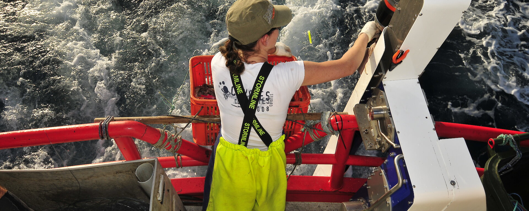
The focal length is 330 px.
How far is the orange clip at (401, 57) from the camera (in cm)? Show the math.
Edges: (408, 49), (395, 64)
Actual size ~ 11.8 cm
Apparent size = sqrt((408 - 395)**2 + (64 - 49)**2) = 20 px
Depth = focal length * actual size / apparent size = 330 * 11.8 / 20 = 194.7 cm
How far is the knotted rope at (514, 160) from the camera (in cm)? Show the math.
Edges: (503, 134), (505, 173)
Actual size ~ 27.7 cm
Apparent size = sqrt((505 - 503)**2 + (173 - 134)**2) = 39 px
Depth = focal length * actual size / apparent size = 330 * 27.7 / 39 = 234.4 cm
